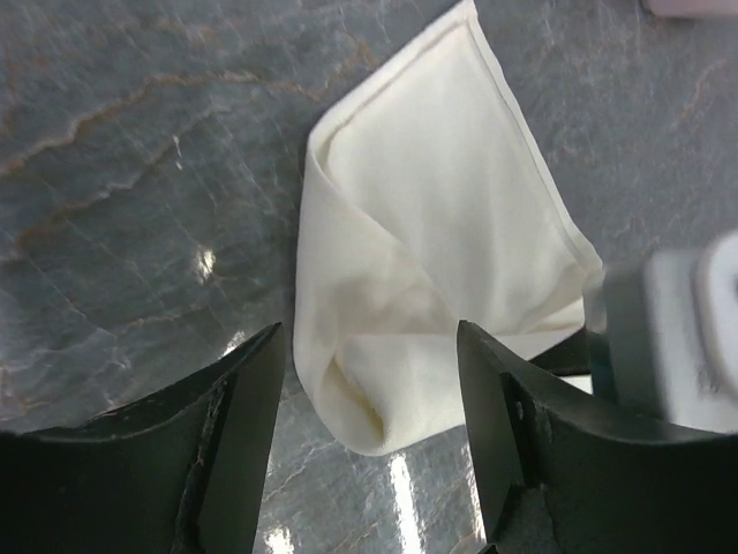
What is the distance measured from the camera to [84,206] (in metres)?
0.15

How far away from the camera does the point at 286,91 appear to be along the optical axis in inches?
7.62

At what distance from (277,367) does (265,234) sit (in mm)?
73

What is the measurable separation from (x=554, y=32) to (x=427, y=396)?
0.901 ft

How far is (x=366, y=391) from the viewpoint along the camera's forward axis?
7.35 inches

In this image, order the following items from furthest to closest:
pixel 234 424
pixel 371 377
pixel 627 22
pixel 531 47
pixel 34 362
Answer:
pixel 627 22 → pixel 531 47 → pixel 371 377 → pixel 34 362 → pixel 234 424

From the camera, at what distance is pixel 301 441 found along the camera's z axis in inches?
8.25

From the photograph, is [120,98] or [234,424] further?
[120,98]

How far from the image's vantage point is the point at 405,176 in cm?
23.7

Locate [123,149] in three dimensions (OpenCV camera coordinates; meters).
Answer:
(-0.088, -0.045, 0.157)

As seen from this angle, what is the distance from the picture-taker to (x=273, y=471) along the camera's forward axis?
201mm

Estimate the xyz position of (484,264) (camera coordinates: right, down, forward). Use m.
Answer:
(0.068, -0.009, 0.282)

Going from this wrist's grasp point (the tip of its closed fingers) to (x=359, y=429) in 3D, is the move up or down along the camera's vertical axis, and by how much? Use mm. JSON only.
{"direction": "down", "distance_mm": 46}

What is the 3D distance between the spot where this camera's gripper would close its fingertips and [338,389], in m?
0.06

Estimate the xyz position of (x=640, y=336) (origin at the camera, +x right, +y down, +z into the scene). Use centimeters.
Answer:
(5.6, 1.2, 9.5)

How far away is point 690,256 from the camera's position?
0.09 m

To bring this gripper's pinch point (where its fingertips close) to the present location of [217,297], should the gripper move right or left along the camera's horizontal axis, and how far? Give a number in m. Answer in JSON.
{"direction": "left", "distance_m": 0.062}

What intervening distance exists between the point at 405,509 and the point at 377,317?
117 millimetres

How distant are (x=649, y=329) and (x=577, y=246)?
265 millimetres

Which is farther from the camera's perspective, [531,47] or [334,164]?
[531,47]

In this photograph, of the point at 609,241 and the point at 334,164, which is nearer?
the point at 334,164

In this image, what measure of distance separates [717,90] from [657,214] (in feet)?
0.72

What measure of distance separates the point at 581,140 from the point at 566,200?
5.1cm

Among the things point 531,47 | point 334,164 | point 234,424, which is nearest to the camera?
point 234,424

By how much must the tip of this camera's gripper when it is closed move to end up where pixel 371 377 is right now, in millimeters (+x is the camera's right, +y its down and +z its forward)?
(0, 22, 36)

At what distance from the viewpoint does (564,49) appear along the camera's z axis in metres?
0.32

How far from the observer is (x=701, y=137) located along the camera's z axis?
504 millimetres
